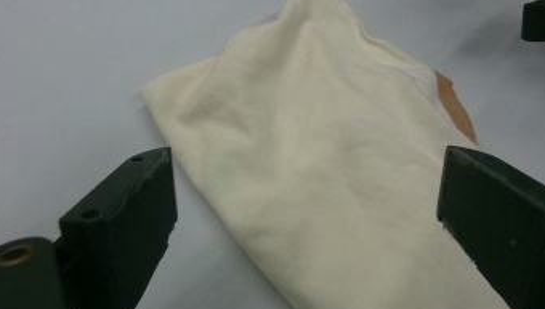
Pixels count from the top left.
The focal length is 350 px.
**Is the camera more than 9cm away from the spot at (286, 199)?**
yes

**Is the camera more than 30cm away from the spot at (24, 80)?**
no

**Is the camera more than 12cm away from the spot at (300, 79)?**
yes

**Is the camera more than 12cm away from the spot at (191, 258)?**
yes

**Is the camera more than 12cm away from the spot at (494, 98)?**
yes

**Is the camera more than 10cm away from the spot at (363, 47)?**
yes

